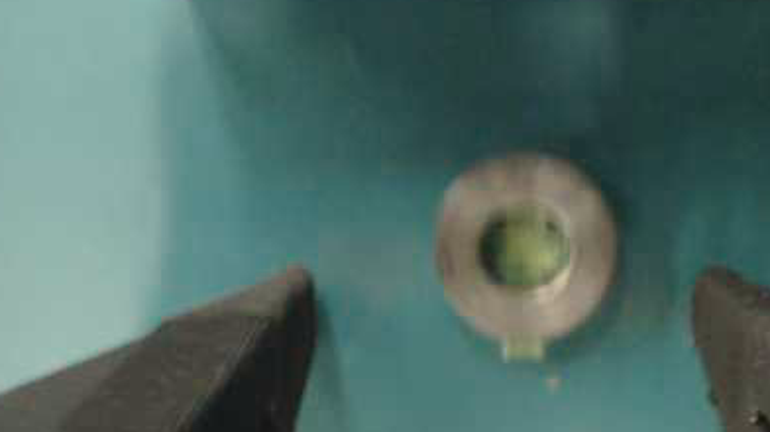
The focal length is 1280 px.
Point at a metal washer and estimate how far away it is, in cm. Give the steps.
Position in the image: (525, 321)
Edge pixels: (479, 165), (573, 329)
Size in the image = √((573 − 479)² + (329 − 165)²) = 189 px
True size ≈ 2.4 cm
Distance = focal length × true size ÷ size in the image = 1280 × 2.4 ÷ 189 = 16.3 cm
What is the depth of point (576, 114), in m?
0.166
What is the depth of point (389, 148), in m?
0.166
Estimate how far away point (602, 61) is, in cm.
16.4
